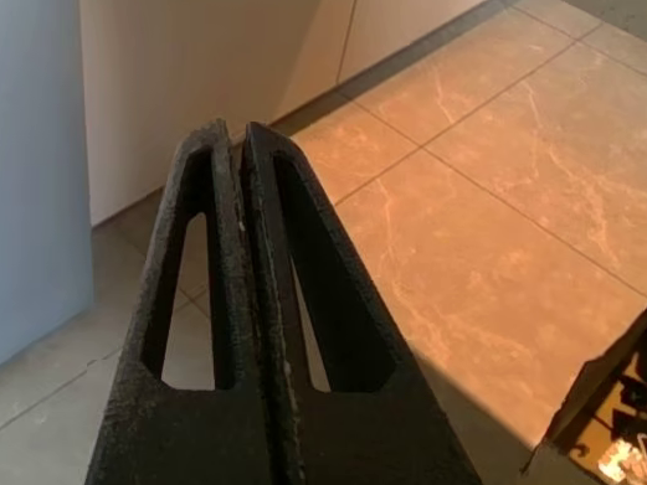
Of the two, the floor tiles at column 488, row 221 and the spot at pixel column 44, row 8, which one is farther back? the floor tiles at column 488, row 221
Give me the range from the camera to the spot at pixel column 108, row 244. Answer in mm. about 1274 millimetres
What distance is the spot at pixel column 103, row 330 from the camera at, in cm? about 119 centimetres
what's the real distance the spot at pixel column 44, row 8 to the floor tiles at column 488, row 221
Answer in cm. about 91 centimetres
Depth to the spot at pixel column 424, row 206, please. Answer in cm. about 146 centimetres
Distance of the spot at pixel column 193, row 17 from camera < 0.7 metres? nope
